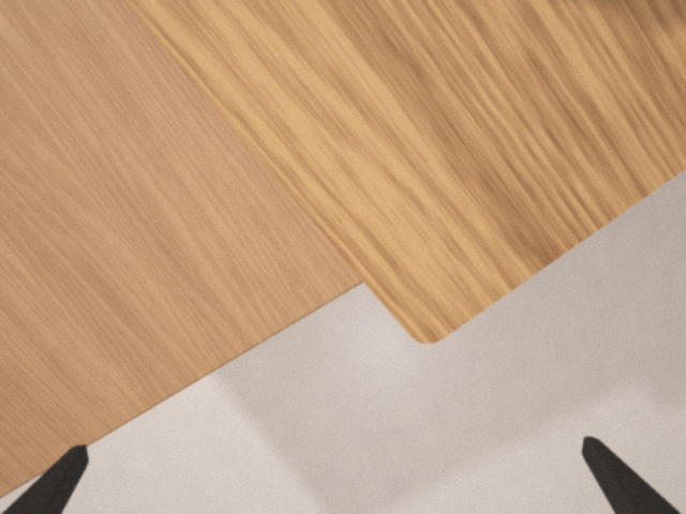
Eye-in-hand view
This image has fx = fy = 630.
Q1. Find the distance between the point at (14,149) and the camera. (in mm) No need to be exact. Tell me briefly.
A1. Measured from the camera, the point at (14,149) is 360mm away.

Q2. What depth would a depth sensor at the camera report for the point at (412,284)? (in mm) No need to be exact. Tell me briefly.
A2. The camera is separated from the point at (412,284) by 390mm.

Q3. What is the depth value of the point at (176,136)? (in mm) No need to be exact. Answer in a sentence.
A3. From the viewpoint of this photo, the point at (176,136) is 359mm away.

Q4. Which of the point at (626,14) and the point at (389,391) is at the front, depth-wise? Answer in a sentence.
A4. Out of the point at (626,14) and the point at (389,391), closest to the camera is the point at (626,14).

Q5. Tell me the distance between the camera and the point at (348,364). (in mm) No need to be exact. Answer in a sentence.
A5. The estimated depth of the point at (348,364) from the camera is 1253mm.

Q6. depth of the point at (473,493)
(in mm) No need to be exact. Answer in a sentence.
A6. The z-distance from the camera to the point at (473,493) is 1363mm.

